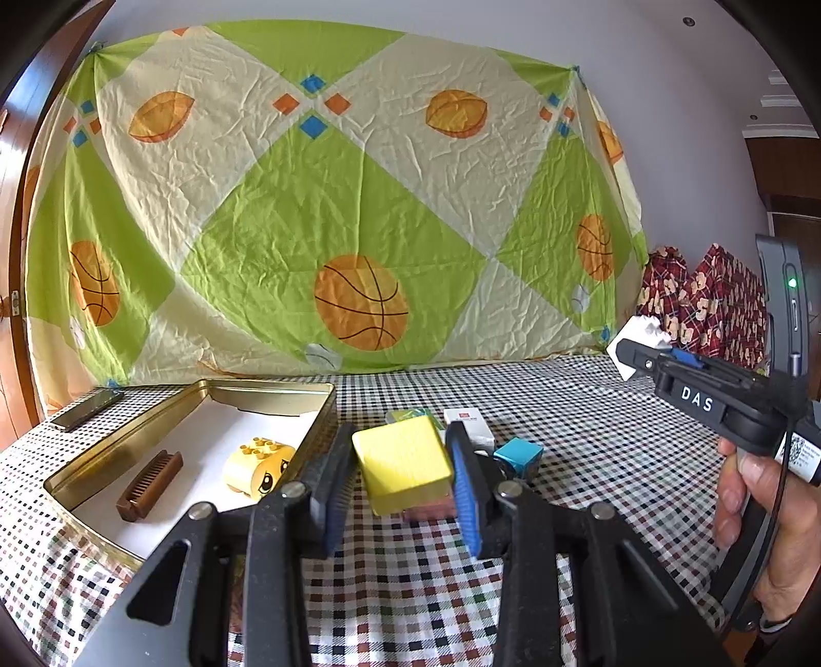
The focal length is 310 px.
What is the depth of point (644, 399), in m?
0.404
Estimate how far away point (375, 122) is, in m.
0.438
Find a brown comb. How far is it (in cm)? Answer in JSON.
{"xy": [147, 487], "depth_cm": 17.6}
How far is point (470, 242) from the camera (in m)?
0.531
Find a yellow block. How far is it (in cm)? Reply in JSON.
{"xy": [403, 459], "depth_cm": 9.8}
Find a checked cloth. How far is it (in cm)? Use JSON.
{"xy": [403, 596], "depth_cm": 14.2}
